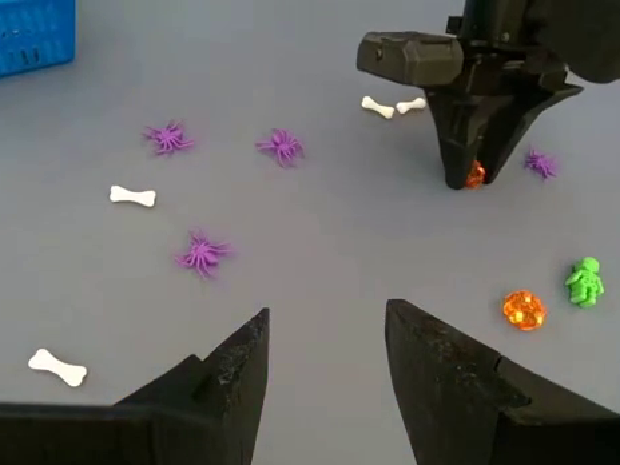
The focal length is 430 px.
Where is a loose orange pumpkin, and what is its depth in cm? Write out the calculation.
Location: (524, 307)
Endpoints: (503, 310), (545, 310)
Apparent span = 545 - 503 = 42 px
Physical span ≈ 2.5 cm
Depth = focal length · physical span / apparent span = 430 · 2.5 / 42 = 25.6 cm
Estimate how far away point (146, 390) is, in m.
0.064
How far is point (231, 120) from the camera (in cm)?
29.5
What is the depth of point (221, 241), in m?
0.248
